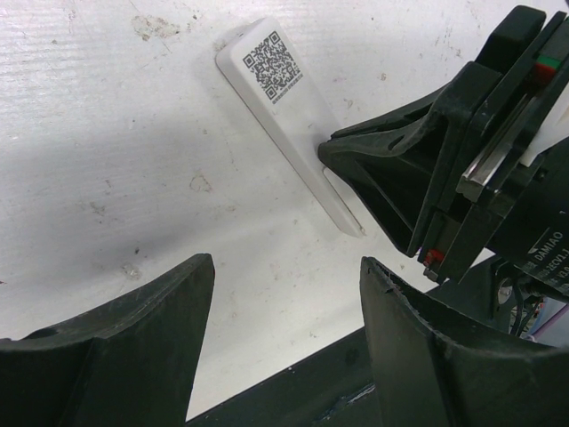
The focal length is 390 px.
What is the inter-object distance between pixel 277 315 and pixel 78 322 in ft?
0.628

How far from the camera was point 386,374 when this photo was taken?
0.101 metres

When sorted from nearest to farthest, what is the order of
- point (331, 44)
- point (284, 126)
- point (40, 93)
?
point (40, 93), point (284, 126), point (331, 44)

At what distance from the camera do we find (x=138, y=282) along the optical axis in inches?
8.22

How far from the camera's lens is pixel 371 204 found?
0.678 ft

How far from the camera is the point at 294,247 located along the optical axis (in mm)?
261

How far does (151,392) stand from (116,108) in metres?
0.143

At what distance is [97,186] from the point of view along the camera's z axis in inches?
7.45

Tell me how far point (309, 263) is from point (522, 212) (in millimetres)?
162

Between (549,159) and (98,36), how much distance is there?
0.627ft

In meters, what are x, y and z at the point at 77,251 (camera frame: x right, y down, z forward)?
(-0.100, 0.018, 0.190)

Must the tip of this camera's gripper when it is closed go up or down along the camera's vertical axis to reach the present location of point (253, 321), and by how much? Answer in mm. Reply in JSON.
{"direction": "down", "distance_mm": 53}

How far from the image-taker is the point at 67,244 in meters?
0.187

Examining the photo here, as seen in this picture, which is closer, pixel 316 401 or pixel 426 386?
pixel 426 386

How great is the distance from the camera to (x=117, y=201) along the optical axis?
0.641 ft

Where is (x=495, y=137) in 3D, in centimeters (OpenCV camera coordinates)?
(6.2, -2.2, 10.9)

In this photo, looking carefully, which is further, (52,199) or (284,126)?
(284,126)

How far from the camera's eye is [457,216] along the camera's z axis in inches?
5.68

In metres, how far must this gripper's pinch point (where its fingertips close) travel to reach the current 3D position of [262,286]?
0.109

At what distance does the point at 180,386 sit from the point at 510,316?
0.465m

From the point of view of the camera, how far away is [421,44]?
11.38 inches

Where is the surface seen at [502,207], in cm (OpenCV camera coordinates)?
(6.2, -0.2, 10.6)

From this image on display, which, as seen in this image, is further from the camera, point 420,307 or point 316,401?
point 316,401

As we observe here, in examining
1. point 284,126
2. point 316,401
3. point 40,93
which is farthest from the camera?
point 316,401

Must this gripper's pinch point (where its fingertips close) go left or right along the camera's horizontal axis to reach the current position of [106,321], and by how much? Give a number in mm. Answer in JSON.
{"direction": "left", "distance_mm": 39}

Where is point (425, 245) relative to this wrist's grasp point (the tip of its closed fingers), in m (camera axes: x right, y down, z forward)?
(0.062, -0.005, 0.019)

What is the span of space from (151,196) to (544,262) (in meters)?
0.178
